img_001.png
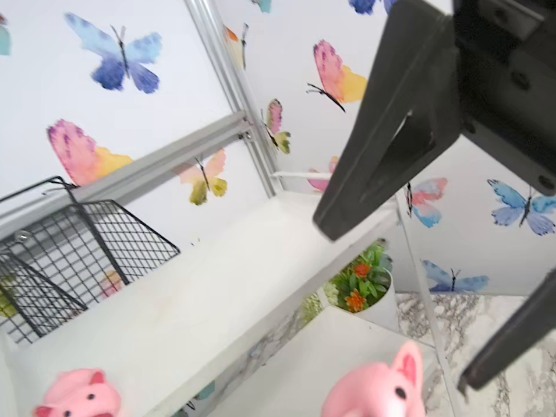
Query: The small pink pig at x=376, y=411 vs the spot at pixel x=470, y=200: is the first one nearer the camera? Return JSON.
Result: {"result": true}
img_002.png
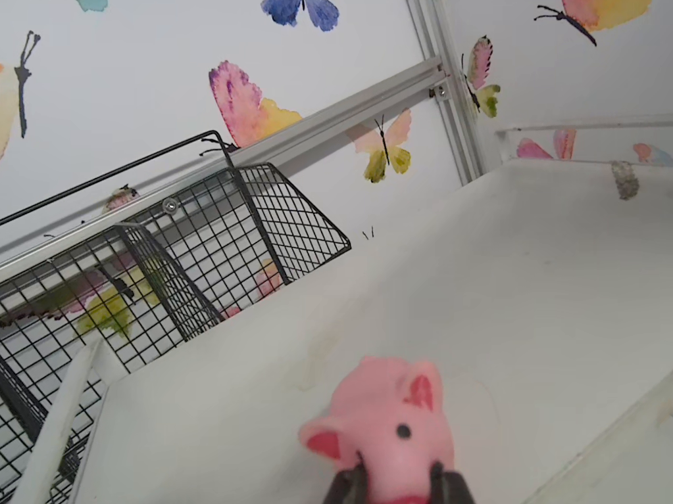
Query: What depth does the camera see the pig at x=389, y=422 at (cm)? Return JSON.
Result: {"result_cm": 9.6}
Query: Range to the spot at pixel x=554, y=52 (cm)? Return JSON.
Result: {"result_cm": 50.5}
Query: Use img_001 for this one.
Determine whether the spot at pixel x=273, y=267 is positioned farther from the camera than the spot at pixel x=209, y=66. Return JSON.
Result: {"result": false}
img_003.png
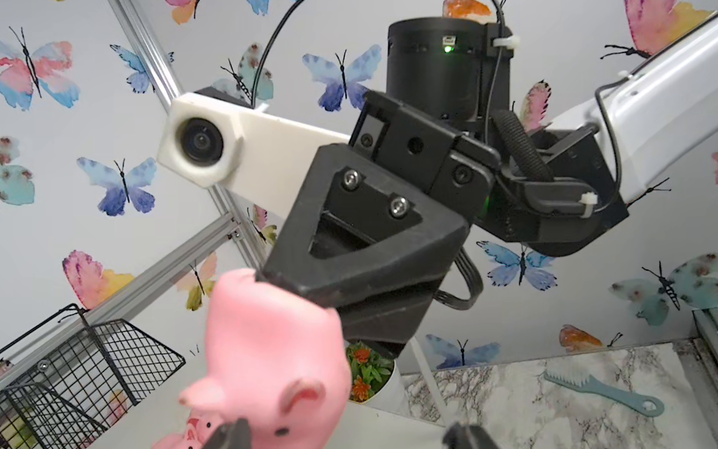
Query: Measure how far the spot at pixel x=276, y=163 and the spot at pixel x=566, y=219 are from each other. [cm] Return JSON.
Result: {"result_cm": 15.3}
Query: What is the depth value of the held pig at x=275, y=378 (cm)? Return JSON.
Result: {"result_cm": 9.2}
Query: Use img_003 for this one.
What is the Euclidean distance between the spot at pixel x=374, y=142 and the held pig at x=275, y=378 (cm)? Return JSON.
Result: {"result_cm": 10.4}
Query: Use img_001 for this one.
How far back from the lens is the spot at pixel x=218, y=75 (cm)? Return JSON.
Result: {"result_cm": 80.1}
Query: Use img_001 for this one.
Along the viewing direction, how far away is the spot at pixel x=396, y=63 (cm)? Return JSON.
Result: {"result_cm": 10.3}
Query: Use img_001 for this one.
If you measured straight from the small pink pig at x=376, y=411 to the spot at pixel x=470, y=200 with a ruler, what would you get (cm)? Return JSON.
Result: {"result_cm": 67.3}
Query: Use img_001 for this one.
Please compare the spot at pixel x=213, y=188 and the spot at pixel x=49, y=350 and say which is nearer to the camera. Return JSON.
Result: {"result": "spot at pixel x=49, y=350"}
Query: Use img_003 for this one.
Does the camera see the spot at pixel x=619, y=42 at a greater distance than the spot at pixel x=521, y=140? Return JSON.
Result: {"result": true}
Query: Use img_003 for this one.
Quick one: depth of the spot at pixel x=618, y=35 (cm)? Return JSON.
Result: {"result_cm": 56.6}
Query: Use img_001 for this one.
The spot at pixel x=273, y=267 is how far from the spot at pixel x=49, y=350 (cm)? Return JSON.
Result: {"result_cm": 17.7}
